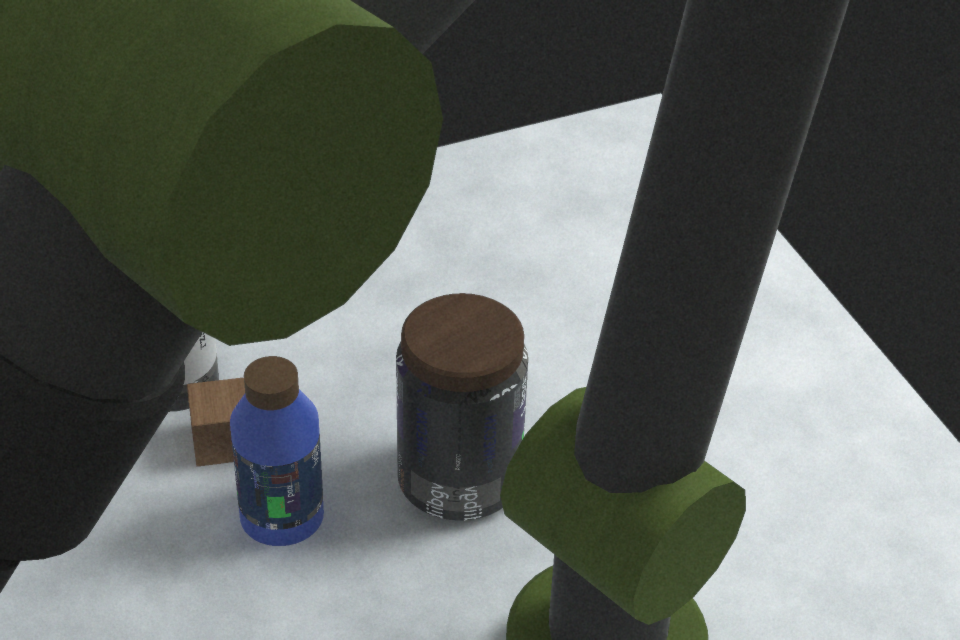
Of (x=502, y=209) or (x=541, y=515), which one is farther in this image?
(x=502, y=209)

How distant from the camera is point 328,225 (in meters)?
0.423

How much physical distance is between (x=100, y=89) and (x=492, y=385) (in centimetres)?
60.9

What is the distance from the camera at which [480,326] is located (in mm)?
1007

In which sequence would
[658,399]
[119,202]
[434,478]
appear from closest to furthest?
1. [119,202]
2. [658,399]
3. [434,478]

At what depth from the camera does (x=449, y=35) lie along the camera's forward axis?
3.002 meters

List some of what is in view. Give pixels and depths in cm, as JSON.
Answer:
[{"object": "cube", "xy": [213, 418], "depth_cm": 107.0}, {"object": "jar", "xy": [459, 404], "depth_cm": 98.9}]

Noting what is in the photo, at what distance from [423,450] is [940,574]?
1.024 ft

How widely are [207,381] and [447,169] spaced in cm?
28.3

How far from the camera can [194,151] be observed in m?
0.377

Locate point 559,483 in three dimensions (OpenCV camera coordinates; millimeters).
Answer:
(39, 80, 867)

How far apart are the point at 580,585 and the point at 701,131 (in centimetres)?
26.6

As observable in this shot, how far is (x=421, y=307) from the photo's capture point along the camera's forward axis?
3.339 ft

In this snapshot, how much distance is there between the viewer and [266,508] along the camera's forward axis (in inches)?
40.30

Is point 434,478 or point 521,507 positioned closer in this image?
point 521,507

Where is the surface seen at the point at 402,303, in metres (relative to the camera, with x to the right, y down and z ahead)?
(-0.053, -0.011, 1.205)

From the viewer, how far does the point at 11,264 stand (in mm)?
428

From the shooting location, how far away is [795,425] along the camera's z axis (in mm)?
1128
